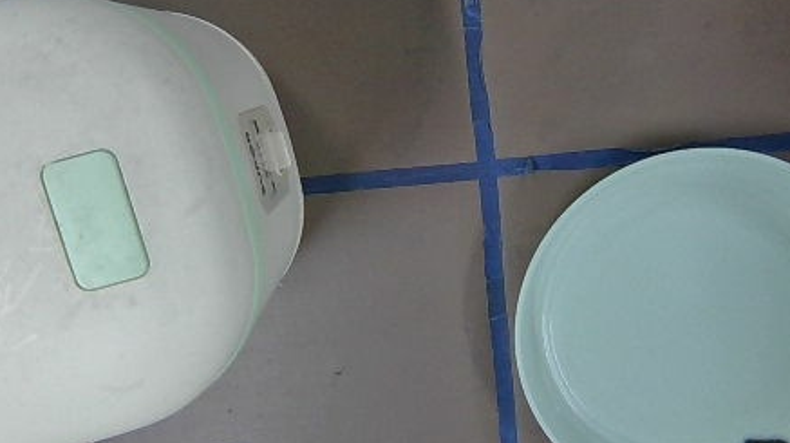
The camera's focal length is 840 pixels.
(1) Panning which way, left or right, would carry the green plate at x=705, y=301 out of view before it ever reaches the centre?
Solution: left
(2) Relative to the green plate at x=705, y=301, is steering to the right a move toward or away from it?
Solution: toward
